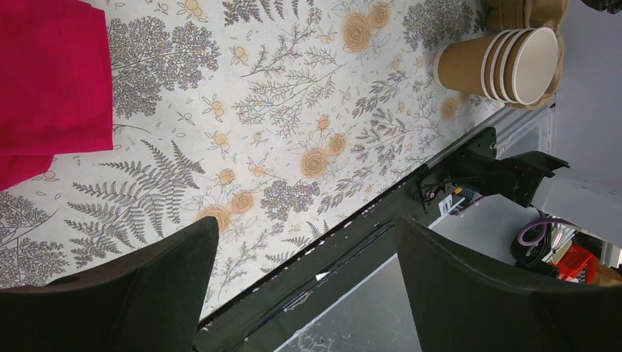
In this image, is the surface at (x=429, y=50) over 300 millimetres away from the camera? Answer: yes
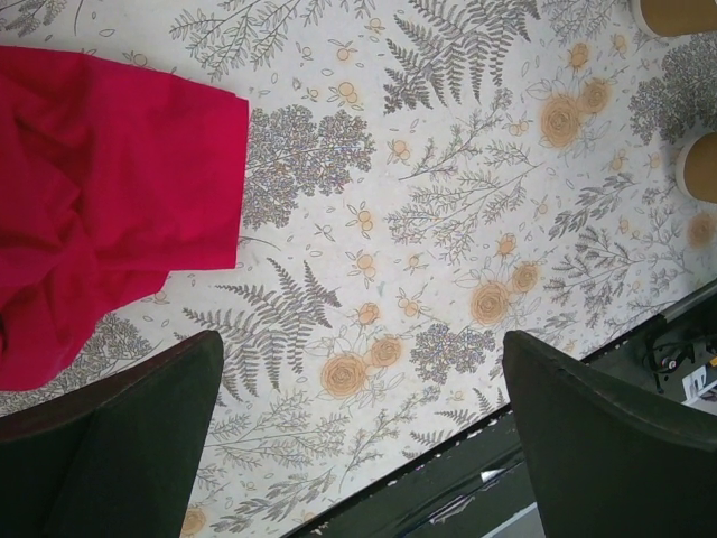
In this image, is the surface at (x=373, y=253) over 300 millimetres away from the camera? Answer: yes
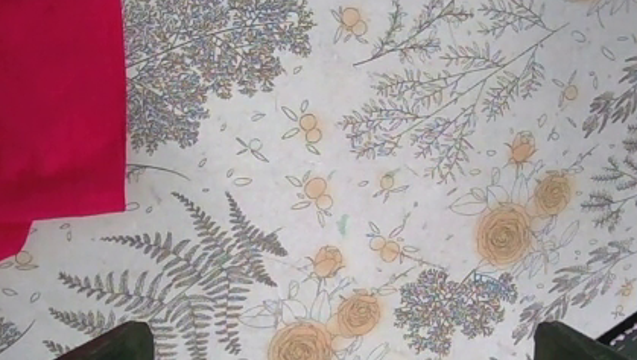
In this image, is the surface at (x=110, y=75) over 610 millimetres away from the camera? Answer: no
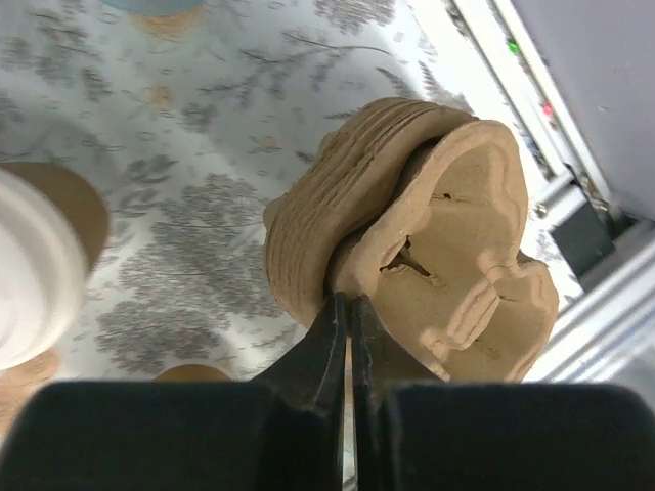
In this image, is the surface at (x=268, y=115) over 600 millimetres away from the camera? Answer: no
